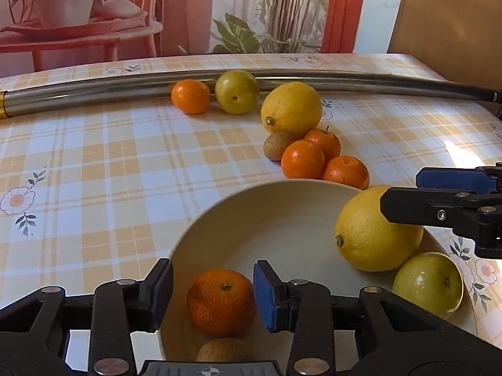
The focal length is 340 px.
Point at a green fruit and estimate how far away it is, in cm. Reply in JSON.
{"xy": [237, 91], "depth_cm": 32.5}
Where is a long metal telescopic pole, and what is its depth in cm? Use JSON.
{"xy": [127, 91], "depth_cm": 34.6}
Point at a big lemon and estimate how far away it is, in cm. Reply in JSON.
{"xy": [372, 234], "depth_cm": 18.2}
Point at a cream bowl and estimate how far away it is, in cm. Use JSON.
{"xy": [263, 225], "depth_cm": 22.8}
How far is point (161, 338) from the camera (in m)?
0.145
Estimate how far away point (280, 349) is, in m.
0.169
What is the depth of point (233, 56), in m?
0.487
